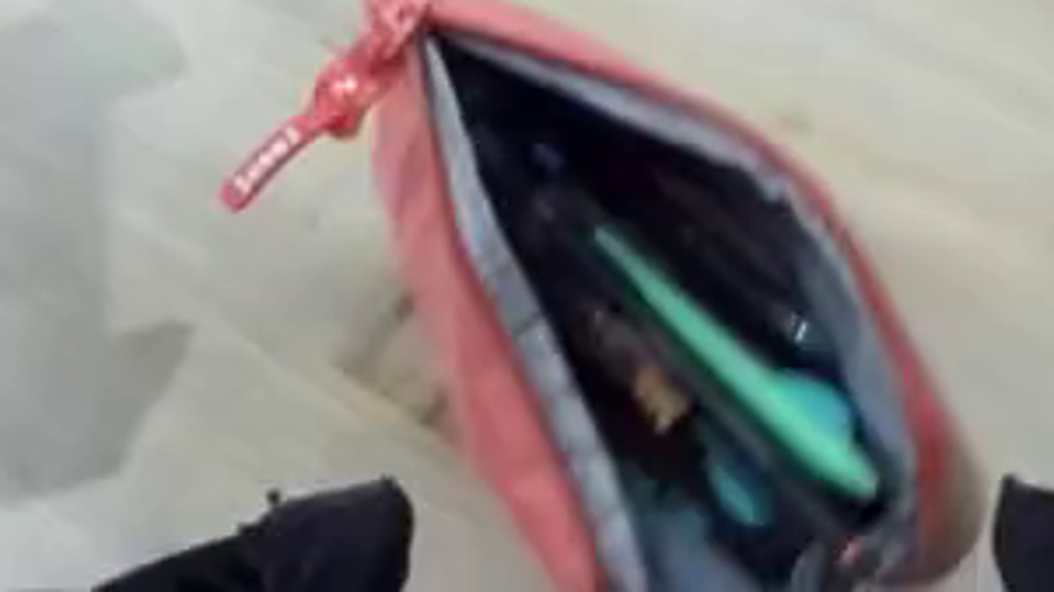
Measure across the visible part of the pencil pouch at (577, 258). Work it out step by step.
Actual size ~ 19.9 cm
Opposite edges: (365, 7), (855, 588)
Apparent size = sqrt((855 - 365)**2 + (588 - 7)**2) = 760 px
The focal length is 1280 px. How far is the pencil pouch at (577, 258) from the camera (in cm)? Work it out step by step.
Distance = focal length * actual size / apparent size = 1280 * 19.9 / 760 = 33.5 cm
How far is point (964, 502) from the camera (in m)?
0.360
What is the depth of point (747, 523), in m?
0.340
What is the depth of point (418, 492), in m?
0.397
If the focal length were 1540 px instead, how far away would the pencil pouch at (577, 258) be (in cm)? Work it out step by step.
Distance = focal length * actual size / apparent size = 1540 * 19.9 / 760 = 40.3 cm
